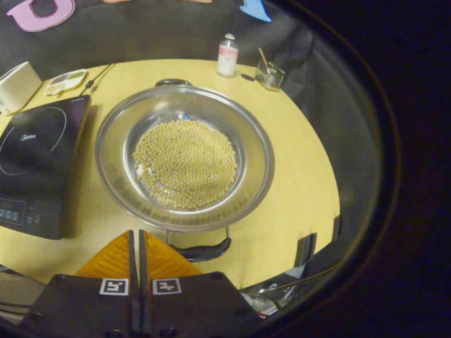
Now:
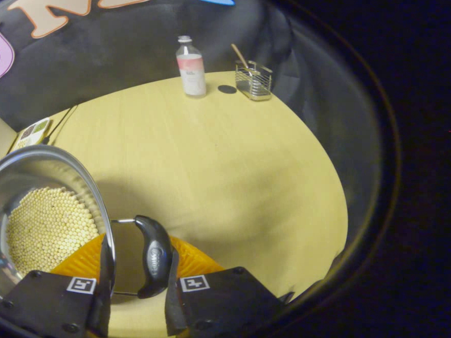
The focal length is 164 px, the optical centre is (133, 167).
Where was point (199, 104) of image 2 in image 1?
[228, 82]
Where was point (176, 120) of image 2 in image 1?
[213, 88]
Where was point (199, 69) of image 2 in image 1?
[234, 58]
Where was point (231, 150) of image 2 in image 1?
[254, 113]
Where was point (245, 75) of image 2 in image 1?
[262, 71]
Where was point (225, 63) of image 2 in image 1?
[249, 59]
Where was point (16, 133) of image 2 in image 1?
[41, 80]
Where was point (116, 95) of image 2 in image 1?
[155, 63]
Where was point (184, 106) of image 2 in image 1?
[217, 81]
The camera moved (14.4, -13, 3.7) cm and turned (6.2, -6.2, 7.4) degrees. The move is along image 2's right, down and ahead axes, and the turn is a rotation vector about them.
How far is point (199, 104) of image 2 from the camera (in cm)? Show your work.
Match in image 1: (228, 82)
Lens distortion: too large to triangulate
Depth ≈ 35.7 cm
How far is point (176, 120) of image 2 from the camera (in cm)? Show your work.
Match in image 1: (213, 88)
Lens distortion: too large to triangulate
Depth ≈ 34.8 cm
